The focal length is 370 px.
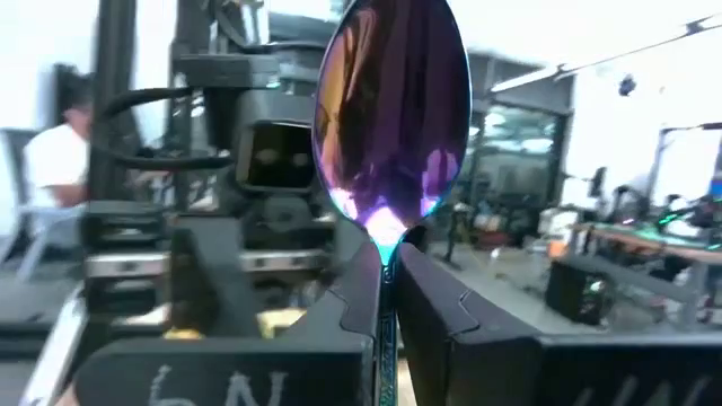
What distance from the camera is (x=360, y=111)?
4.25 inches

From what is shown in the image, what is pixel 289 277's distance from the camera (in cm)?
20.5

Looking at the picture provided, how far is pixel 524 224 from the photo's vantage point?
5438 mm

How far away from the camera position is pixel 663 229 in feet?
10.166

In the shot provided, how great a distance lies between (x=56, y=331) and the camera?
0.424 m

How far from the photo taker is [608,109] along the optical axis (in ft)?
14.543

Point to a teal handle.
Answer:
(388, 320)

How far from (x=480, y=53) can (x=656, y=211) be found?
2.852m

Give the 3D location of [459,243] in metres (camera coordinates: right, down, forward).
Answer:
(1.500, 0.653, 5.456)

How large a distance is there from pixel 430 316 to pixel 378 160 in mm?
51

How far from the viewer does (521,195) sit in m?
5.366

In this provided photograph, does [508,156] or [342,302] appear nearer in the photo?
[342,302]

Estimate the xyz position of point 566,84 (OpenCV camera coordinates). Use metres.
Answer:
(2.918, -1.616, 5.094)

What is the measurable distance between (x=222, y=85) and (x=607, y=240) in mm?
4299

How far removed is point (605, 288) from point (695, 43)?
8.695 feet

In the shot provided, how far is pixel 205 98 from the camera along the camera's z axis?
0.237m

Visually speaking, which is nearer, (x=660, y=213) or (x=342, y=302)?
(x=342, y=302)
